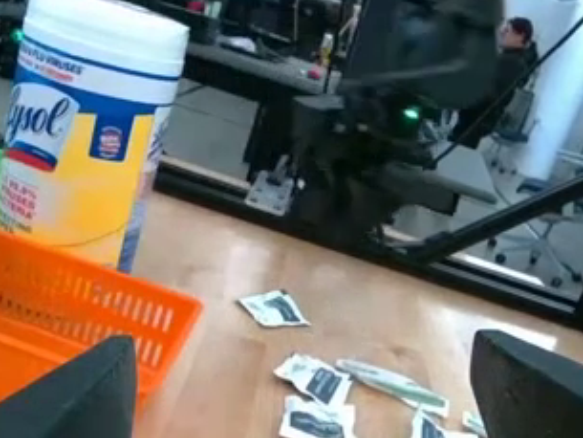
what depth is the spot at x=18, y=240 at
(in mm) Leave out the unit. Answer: 381
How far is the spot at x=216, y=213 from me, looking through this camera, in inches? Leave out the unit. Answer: 29.0
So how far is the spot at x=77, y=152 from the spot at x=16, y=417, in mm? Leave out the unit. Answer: 330
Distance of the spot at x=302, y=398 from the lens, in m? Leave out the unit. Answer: 0.423
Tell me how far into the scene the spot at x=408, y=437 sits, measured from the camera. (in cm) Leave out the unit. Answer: 42.1
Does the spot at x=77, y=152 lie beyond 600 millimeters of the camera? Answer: no
